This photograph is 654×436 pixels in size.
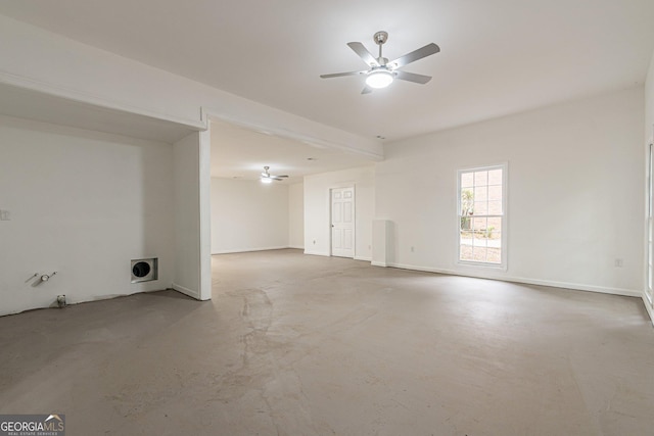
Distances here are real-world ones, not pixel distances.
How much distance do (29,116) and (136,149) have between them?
1.20 meters

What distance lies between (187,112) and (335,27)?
7.34ft

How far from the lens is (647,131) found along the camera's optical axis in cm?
391

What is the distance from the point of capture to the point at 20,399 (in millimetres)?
1909

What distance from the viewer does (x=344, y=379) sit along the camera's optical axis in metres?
2.16

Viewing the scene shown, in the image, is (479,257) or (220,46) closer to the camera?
(220,46)

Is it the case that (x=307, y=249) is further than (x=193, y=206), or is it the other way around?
(x=307, y=249)

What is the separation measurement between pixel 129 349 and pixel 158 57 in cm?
306

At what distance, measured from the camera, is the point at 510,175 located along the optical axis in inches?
212

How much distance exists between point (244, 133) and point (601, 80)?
5.27 meters

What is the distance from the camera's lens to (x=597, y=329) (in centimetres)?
312

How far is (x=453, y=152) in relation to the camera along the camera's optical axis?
6.10 meters

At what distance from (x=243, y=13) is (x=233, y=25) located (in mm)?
203

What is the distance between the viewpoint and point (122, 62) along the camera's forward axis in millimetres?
3389

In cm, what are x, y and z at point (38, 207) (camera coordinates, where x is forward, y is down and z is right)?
(384, -13, -367)

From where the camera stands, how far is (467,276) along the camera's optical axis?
585cm

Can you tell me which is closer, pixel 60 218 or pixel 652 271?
pixel 652 271

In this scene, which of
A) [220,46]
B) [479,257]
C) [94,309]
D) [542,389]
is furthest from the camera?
[479,257]

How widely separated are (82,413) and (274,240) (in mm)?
9732

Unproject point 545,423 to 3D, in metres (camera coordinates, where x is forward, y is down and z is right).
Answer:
(1.69, 1.15, 1.22)

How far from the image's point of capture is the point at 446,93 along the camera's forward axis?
170 inches

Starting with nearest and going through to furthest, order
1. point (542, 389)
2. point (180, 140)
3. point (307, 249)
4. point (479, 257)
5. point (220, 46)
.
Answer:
1. point (542, 389)
2. point (220, 46)
3. point (180, 140)
4. point (479, 257)
5. point (307, 249)

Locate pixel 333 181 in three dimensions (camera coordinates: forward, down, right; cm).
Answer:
(941, -115, 21)
